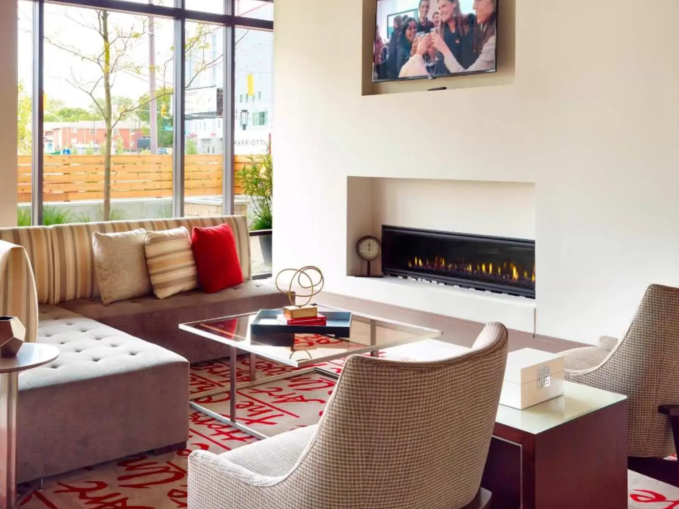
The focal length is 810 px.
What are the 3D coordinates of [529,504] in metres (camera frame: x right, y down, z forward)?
(0.57, 0.76, 2.50)

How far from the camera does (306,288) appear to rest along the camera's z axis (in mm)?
6370

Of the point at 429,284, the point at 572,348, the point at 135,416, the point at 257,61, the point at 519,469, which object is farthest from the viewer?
the point at 257,61

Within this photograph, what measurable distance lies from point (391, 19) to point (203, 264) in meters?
2.39

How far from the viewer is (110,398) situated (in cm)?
338

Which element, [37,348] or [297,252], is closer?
[37,348]

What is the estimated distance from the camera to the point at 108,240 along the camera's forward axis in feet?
16.5

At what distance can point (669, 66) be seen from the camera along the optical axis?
4.52 metres

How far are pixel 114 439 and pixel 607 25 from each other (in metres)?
3.57

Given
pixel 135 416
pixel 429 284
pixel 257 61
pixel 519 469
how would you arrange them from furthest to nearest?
pixel 257 61, pixel 429 284, pixel 135 416, pixel 519 469

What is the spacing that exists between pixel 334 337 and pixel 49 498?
4.86 ft

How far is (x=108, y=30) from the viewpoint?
6.91 meters

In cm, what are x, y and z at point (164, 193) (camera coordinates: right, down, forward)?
(-163, -56, 743)

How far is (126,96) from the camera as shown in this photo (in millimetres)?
7049

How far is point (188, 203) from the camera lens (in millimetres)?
7605

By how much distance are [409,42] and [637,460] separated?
377 centimetres

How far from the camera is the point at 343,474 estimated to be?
1838 millimetres

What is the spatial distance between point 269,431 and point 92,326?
1.18 metres

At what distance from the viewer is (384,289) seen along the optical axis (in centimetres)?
624

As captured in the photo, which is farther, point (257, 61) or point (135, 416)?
point (257, 61)

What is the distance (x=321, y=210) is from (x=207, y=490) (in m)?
4.62

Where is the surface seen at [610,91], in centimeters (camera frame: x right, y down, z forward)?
(159, -96, 478)

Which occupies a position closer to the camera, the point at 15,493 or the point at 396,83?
the point at 15,493
